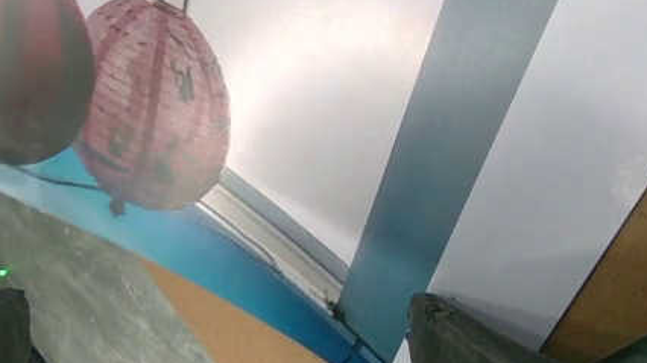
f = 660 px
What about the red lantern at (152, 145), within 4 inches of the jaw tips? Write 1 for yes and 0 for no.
1
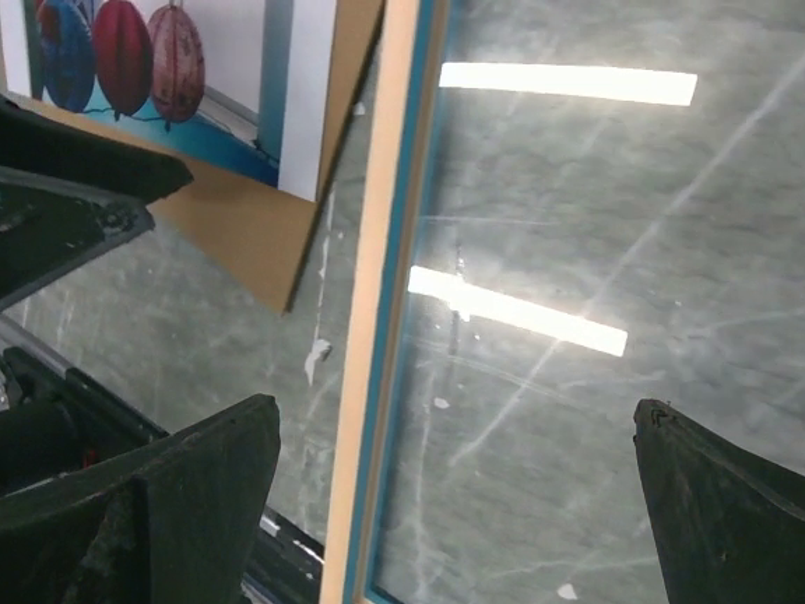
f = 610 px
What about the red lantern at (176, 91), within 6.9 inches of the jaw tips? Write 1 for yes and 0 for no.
0
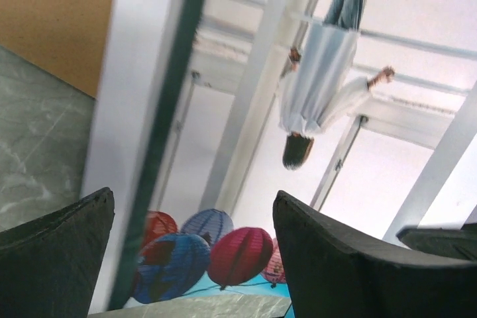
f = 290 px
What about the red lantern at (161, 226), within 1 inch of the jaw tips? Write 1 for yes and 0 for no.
0
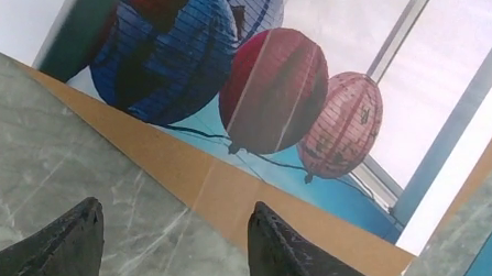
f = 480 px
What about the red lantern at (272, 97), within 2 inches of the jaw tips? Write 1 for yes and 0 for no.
0
